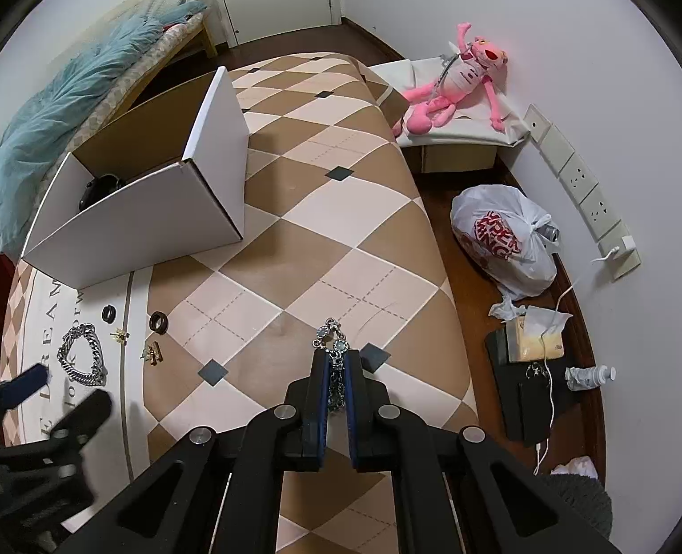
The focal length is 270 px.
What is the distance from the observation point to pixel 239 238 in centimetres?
15.7

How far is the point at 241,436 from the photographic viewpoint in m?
0.069

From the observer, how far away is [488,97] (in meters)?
0.526

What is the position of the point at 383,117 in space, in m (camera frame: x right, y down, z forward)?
(0.037, -0.139, 0.209)

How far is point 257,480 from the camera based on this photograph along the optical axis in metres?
0.049

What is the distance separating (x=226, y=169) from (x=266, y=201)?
3.7cm

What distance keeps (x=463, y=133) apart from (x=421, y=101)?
6.22 inches

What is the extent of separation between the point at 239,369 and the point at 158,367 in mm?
57

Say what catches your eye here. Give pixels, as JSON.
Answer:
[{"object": "silver necklace", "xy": [333, 341]}]

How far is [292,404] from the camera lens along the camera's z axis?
85mm

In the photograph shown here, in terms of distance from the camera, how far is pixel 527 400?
0.445 metres

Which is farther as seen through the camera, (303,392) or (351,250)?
(351,250)

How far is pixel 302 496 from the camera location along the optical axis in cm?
10.0

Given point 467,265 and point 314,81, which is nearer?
point 314,81

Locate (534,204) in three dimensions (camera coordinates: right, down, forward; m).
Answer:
(0.426, -0.165, 0.481)

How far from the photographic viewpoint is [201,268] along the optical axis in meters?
0.154

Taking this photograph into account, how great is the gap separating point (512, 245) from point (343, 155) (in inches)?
16.27

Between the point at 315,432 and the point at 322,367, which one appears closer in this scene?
the point at 315,432
